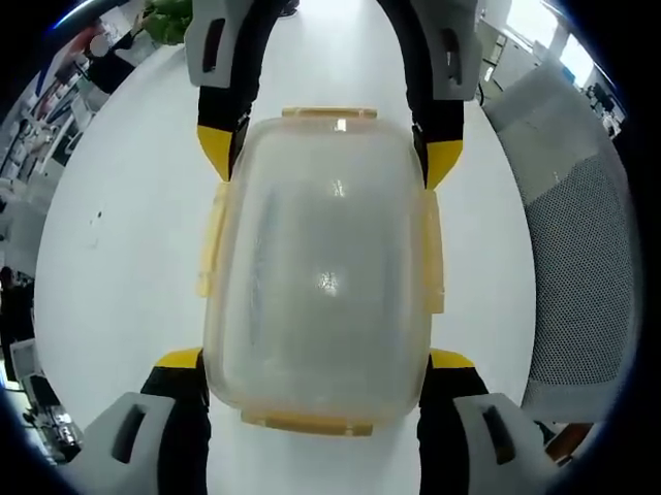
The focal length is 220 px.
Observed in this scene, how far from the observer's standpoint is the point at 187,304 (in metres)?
0.167

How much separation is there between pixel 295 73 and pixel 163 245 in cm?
29.2

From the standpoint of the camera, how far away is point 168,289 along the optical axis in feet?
0.561

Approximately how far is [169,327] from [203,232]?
0.100 meters

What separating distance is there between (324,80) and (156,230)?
0.933 feet

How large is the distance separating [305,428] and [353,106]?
11.52 inches

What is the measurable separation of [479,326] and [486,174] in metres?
0.165

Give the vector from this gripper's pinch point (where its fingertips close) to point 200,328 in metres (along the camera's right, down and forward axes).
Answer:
(-0.106, 0.018, 0.036)

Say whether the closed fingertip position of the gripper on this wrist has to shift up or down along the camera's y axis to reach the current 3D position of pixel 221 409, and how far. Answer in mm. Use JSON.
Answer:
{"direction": "down", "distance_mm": 93}

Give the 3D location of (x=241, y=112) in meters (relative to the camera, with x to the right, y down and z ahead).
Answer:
(-0.042, -0.068, 0.087)

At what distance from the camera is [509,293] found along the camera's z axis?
0.153 meters

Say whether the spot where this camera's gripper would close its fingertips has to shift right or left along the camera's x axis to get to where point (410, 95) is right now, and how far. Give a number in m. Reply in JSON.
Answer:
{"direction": "right", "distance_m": 0.043}

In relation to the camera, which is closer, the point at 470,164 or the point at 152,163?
the point at 470,164

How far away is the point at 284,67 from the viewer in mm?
252

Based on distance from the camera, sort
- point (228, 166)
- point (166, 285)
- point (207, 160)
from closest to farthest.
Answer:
point (228, 166) → point (166, 285) → point (207, 160)

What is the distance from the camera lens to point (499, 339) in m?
0.143

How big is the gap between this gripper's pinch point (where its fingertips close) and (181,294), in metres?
0.139

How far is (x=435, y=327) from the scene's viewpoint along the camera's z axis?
15.2cm

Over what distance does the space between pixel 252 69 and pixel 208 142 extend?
47 mm

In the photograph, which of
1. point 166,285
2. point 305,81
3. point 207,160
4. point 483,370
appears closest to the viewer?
point 483,370

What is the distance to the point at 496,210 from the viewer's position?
17.6 centimetres

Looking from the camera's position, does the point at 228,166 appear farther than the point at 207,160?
No

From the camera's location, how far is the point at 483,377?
0.135m

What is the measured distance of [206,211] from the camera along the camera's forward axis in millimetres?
189

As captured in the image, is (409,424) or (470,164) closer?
(409,424)

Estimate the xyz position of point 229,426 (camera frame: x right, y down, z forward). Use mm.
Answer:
(-87, 160, 136)

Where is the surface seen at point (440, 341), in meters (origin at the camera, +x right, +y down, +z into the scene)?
(0.093, 0.074, 0.149)
